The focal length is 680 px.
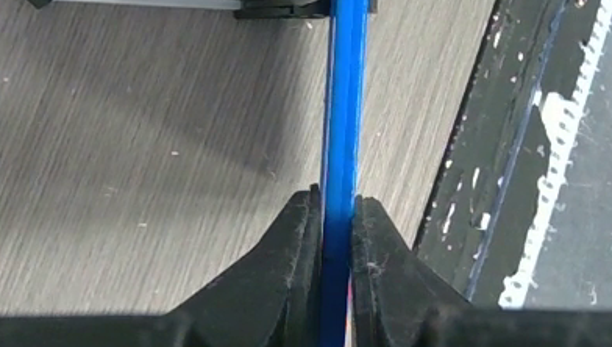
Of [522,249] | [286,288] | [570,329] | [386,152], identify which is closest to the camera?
[570,329]

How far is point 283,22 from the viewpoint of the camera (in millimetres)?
331

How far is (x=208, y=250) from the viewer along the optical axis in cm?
33.1

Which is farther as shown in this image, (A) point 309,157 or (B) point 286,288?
(A) point 309,157

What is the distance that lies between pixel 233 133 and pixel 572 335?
11.71 inches

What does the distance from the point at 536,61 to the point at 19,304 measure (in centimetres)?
35.2

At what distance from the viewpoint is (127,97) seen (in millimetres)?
292

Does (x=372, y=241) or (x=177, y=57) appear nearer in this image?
(x=372, y=241)

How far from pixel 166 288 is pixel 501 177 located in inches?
9.70

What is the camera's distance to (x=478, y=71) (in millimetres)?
426

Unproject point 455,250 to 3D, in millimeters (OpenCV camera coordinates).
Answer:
(98, 50, 441)

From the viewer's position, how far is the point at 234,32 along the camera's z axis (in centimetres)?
31.7

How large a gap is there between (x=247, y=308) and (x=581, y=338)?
0.057 meters

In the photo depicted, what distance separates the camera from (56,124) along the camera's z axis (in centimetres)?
27.7

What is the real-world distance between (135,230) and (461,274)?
23.3 cm

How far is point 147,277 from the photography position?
0.314 m

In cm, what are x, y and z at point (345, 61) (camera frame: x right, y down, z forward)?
(0.7, -2.1, 12.3)

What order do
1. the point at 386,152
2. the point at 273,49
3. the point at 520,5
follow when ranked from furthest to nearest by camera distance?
1. the point at 520,5
2. the point at 386,152
3. the point at 273,49

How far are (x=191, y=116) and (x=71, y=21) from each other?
68 mm

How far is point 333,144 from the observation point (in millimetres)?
127

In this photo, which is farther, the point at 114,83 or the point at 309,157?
the point at 309,157

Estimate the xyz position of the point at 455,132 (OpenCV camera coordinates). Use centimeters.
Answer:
(9.5, -2.6, 42.4)

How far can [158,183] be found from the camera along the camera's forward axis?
0.308 meters
